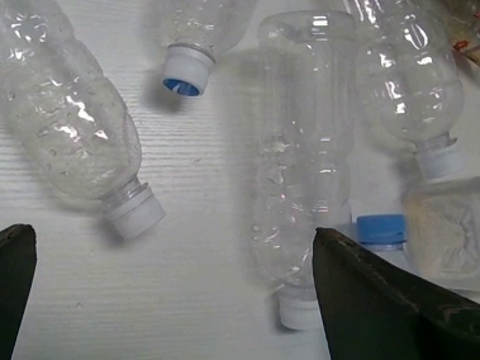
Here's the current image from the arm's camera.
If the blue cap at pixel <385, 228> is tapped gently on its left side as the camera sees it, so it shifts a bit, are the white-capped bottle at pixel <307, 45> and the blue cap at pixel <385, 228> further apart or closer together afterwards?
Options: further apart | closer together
further apart
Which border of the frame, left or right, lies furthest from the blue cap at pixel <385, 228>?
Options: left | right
left
